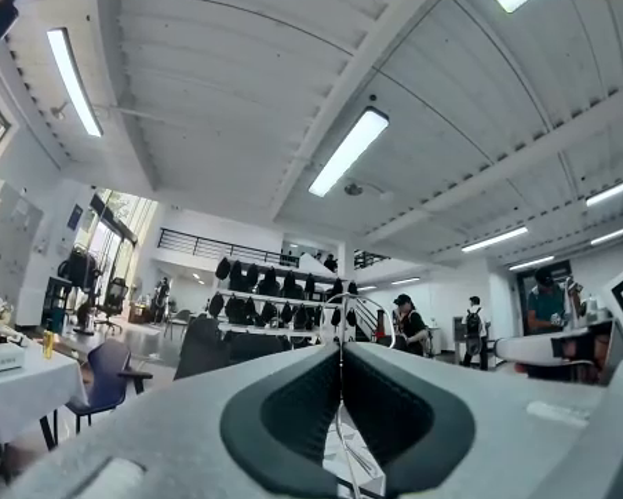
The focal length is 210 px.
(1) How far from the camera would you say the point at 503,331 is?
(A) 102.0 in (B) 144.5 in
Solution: B
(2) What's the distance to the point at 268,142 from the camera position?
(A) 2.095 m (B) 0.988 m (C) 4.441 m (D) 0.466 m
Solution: A
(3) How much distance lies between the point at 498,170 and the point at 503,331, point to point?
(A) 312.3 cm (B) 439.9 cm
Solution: B
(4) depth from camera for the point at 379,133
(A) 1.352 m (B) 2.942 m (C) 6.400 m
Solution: A
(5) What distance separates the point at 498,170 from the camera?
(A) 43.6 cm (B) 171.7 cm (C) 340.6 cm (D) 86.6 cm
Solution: B
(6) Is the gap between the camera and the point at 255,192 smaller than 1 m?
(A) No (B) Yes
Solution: A
